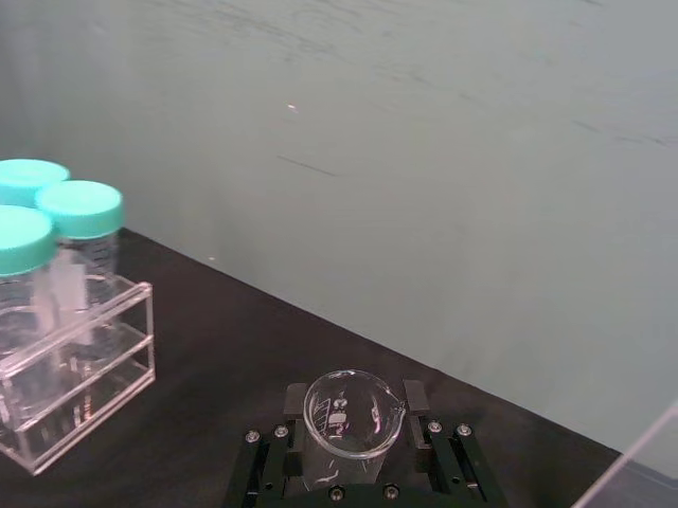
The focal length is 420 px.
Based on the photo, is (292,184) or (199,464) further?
(292,184)

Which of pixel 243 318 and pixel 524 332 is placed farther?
pixel 524 332

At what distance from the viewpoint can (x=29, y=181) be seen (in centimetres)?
19.1

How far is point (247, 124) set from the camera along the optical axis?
2.334 feet

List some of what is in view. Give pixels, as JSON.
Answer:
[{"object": "small glass beaker", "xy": [350, 422]}]

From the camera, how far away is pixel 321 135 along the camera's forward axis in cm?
66.5

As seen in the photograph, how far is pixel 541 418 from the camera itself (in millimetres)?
297

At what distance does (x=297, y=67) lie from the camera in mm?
633

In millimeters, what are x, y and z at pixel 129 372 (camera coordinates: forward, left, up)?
(251, 126, -71)

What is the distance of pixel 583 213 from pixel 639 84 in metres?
0.161

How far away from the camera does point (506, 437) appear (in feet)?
0.913

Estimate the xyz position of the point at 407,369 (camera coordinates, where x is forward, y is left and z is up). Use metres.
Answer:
(0.315, -0.053, -0.087)

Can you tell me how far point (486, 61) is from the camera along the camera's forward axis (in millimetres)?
523

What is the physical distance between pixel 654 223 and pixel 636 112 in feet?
0.461

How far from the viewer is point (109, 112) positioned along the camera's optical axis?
0.824m

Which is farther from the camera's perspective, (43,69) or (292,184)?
(43,69)

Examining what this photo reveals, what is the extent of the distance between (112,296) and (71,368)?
0.127 ft

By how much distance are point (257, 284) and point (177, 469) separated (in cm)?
65.9
